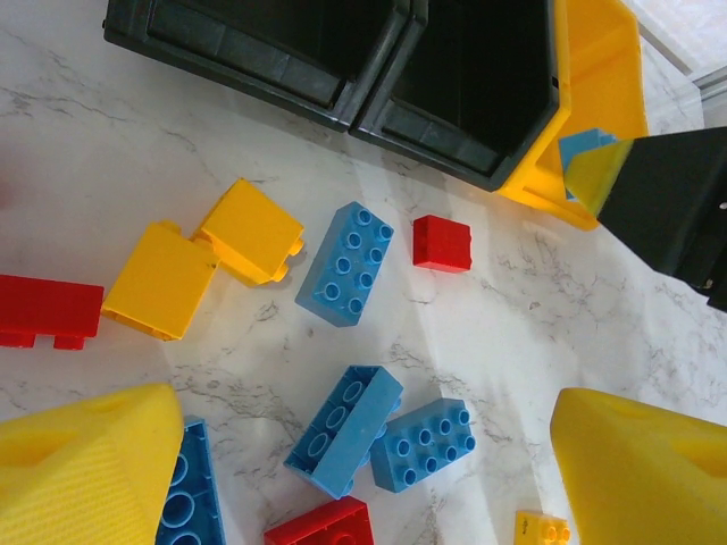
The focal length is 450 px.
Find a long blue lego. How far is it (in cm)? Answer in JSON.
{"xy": [334, 445], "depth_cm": 20.7}
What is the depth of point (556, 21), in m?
0.291
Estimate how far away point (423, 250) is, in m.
0.286
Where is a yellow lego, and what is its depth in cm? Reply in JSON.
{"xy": [253, 235], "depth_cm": 20.1}
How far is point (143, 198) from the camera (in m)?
0.207
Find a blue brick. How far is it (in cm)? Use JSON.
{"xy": [334, 292], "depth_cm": 23.2}
